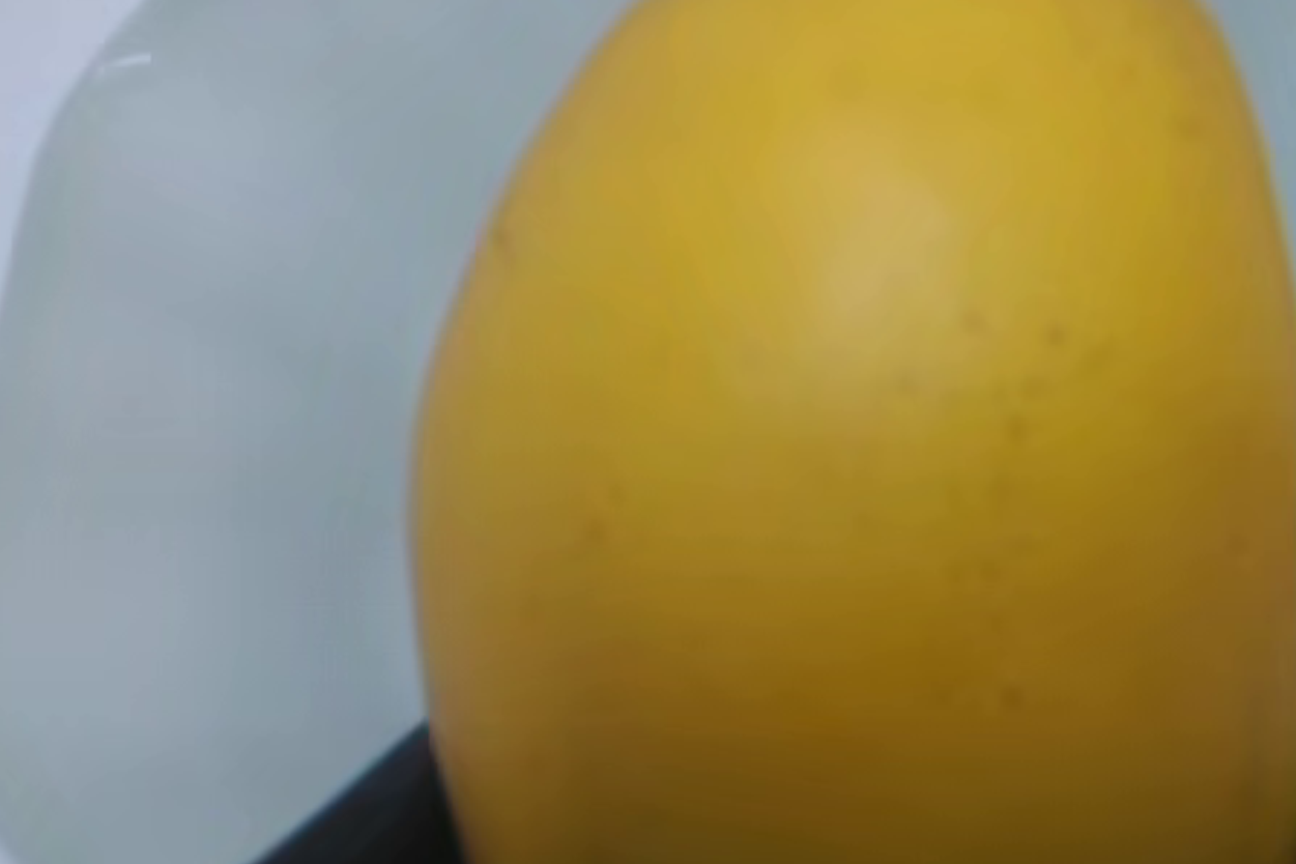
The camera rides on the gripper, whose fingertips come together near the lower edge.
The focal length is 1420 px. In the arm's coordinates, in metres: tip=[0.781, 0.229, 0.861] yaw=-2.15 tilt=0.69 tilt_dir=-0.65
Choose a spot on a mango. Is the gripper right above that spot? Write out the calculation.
Mango: at (859, 543)
Spot straight below the gripper: (886, 822)
Error right in the image ~ -0.005 m
Error up in the image ~ 0.013 m
Image right, in the arm's axes = (cos(yaw), sin(yaw)) = (cos(-2.15), sin(-2.15)) = (-0.547, -0.837)
Image up, in the arm's axes = (-sin(yaw), cos(yaw)) = (0.837, -0.547)
Move = error right * image right + error up * image up = -0.005 * (-0.547, -0.837) + 0.013 * (0.837, -0.547) = (0.014, -0.003) m
Target = tip + move = (0.781, 0.229) + (0.014, -0.003) = (0.795, 0.226) m
Distance to move = sqrt(0.014**2 + (-0.003)**2) = 0.014 m
Lined up (within 0.02 m)? 0.014 < 0.02, so yes
